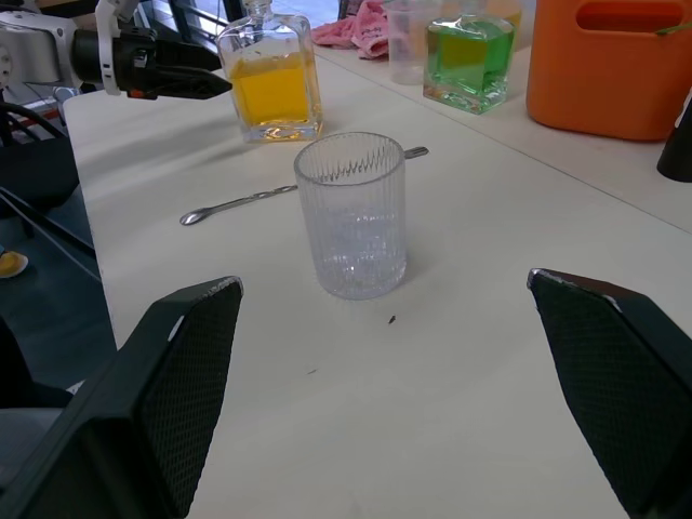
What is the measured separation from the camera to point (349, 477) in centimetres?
20.4

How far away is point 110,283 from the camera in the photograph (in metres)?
0.327

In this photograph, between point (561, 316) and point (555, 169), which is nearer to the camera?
point (561, 316)

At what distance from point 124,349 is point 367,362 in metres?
0.200

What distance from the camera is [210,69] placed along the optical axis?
459 millimetres

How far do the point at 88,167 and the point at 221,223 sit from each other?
0.725ft

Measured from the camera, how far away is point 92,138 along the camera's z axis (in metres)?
0.537

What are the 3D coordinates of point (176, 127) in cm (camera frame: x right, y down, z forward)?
(-21.7, -16.3, 54.4)

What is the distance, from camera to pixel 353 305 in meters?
0.290

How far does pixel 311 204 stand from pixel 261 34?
9.80 inches

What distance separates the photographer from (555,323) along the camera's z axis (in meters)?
0.094

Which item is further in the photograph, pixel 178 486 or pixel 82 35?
pixel 82 35

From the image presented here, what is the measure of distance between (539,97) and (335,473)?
0.404 meters

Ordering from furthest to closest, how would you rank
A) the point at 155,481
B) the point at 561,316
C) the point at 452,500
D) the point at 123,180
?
the point at 123,180, the point at 452,500, the point at 561,316, the point at 155,481

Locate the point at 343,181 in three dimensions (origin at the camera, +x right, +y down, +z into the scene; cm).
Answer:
(-0.2, -5.1, 29.6)

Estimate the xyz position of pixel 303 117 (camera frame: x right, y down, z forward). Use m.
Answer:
(-0.048, -0.152, 0.474)

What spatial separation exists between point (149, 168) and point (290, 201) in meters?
0.186

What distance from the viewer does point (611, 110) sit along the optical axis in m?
0.399

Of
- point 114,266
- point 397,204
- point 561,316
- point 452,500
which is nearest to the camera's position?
point 561,316

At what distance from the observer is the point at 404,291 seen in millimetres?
294

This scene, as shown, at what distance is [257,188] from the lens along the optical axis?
0.412 meters

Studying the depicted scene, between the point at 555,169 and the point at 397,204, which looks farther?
the point at 555,169

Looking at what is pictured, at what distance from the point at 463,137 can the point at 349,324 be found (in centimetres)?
27.3
